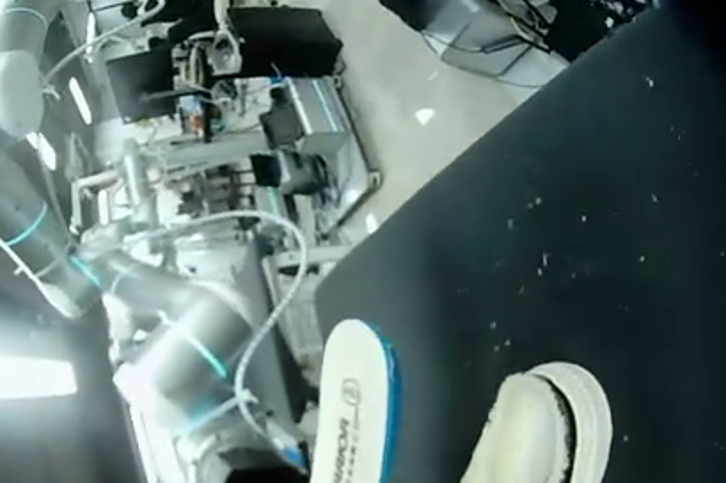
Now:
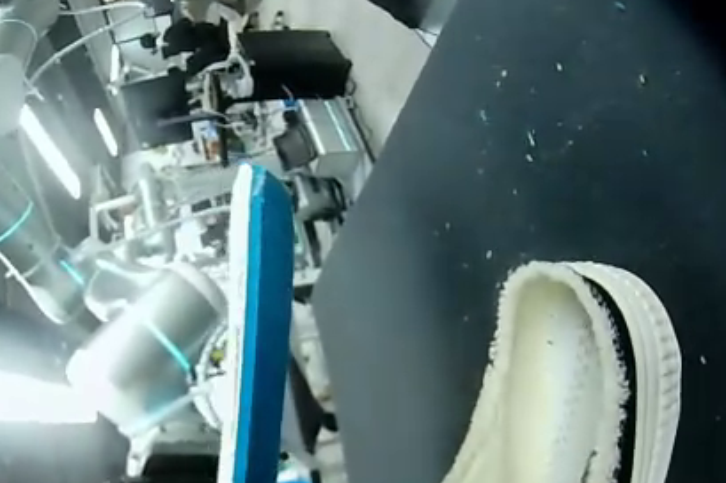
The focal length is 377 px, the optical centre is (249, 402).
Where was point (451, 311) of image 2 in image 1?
[455, 354]
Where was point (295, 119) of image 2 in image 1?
[282, 97]
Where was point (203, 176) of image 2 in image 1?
[186, 152]
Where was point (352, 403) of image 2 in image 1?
hidden
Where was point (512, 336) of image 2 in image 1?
[503, 410]
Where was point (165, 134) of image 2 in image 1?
[148, 108]
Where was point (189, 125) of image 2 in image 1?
[172, 100]
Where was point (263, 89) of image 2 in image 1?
[251, 67]
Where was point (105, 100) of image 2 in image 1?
[80, 68]
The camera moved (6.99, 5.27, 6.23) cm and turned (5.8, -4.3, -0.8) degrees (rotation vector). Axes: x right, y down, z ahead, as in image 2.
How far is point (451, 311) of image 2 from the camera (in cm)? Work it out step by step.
In image 1: (455, 354)
Lens distortion: too large to triangulate
Depth by eye ≈ 23.0 cm
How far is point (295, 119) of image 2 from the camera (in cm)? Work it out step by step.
In image 1: (282, 97)
Lens distortion: too large to triangulate
Depth by eye ≈ 158.8 cm
